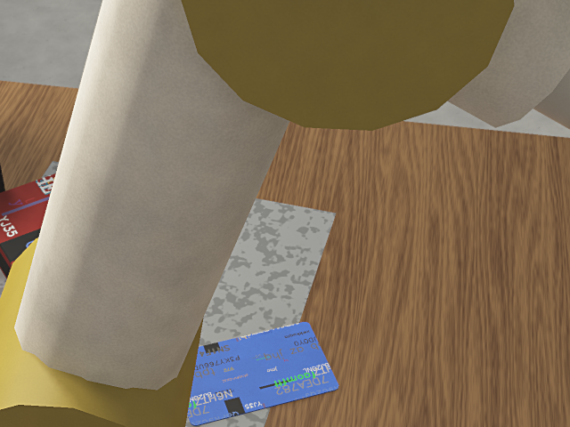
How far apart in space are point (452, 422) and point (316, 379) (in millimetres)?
79

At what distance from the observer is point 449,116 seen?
7.853ft

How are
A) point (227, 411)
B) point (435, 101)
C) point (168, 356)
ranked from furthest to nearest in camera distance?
point (227, 411)
point (168, 356)
point (435, 101)

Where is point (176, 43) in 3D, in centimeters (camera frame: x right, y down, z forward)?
(-3.0, -4.7, 30.4)

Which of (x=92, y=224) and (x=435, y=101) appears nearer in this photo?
(x=435, y=101)

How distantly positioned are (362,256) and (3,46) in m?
2.029

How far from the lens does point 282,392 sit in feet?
2.030

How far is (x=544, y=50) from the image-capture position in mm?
308

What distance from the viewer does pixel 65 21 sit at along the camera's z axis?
8.686 ft

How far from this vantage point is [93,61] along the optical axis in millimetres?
334

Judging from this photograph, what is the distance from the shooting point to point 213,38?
11.73 inches

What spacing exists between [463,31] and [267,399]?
0.361 m

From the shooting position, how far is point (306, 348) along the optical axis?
25.34 inches

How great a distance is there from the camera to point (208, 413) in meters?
0.607

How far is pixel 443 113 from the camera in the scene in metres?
2.403

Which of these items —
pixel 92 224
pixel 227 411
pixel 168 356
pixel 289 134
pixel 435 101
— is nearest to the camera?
pixel 435 101

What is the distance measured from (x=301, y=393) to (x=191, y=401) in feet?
0.200

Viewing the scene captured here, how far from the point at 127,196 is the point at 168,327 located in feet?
0.214

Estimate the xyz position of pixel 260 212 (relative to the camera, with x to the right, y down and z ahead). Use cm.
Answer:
(-1.6, -0.1, 73.3)

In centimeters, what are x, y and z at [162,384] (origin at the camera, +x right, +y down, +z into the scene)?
(-4.6, 6.5, 42.0)

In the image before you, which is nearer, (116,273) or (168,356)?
(116,273)

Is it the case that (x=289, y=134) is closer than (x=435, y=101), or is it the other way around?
(x=435, y=101)

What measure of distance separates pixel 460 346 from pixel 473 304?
0.118 ft
